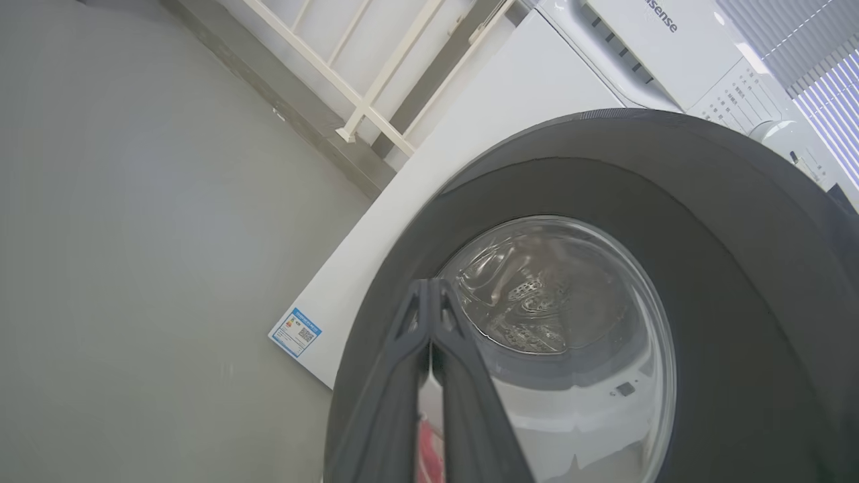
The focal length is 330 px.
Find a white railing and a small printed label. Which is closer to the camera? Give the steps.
White railing: pixel (362, 101), depth ≈ 124.0 cm
Small printed label: pixel (296, 333), depth ≈ 61.3 cm
Comparison: 61.3 < 124.0
Closer: small printed label
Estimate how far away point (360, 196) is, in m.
1.23
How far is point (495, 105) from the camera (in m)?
0.40
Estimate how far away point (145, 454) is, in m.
0.43
